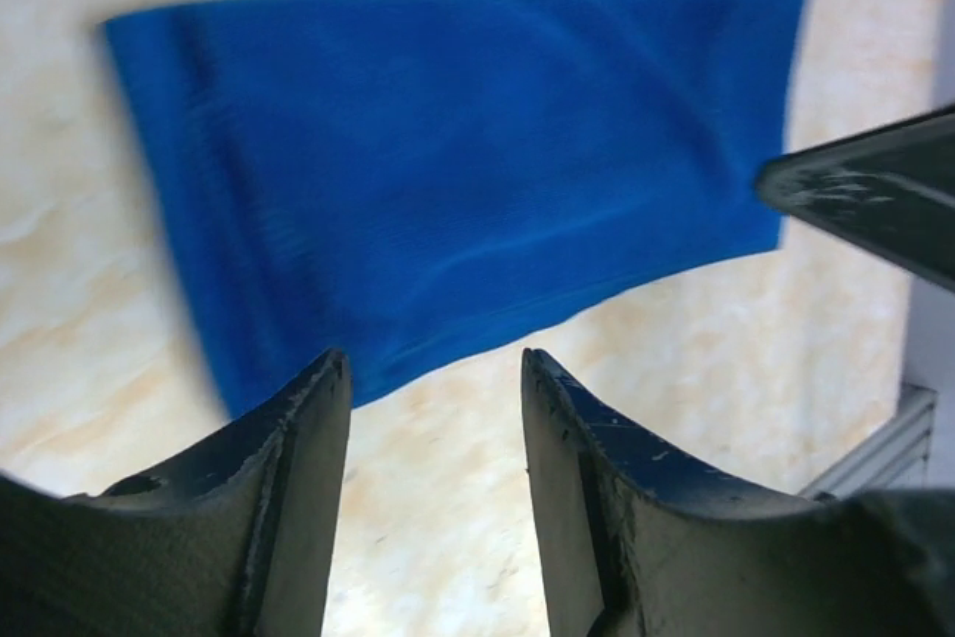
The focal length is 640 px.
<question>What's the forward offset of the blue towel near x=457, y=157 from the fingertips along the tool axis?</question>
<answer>I'd say 4.8in.</answer>
